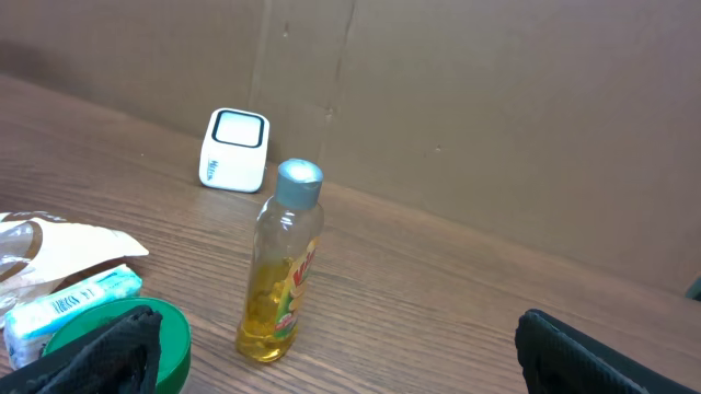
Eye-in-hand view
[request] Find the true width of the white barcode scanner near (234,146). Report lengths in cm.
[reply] 8.7 centimeters
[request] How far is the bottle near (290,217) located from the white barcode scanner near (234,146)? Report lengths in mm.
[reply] 312 millimeters
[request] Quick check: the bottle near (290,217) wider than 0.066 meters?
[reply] No
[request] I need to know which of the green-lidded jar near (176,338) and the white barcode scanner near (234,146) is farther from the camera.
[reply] The white barcode scanner
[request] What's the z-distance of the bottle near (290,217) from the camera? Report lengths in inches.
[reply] 9.4 inches
